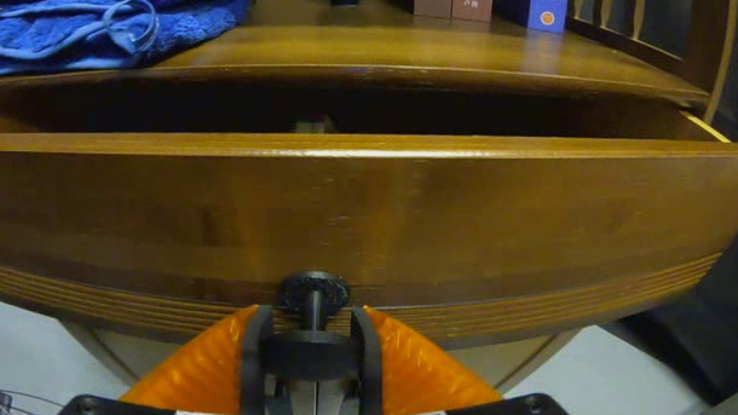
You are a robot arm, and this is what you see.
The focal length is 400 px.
Q1. Which is at less depth: the countertop at (381, 50) or point (432, 35)?
A1. The countertop at (381, 50) is in front.

Q2. Tell me how far into the scene point (138, 161) sits, measured from the camera.
A2. 4.0 in or so.

Q3. Pick the farther one: point (641, 93) or point (103, 211).
A3. Point (641, 93) is further away.

Q4. camera to point (436, 228) longer than camera to point (154, 145)? True or false?
A4. true

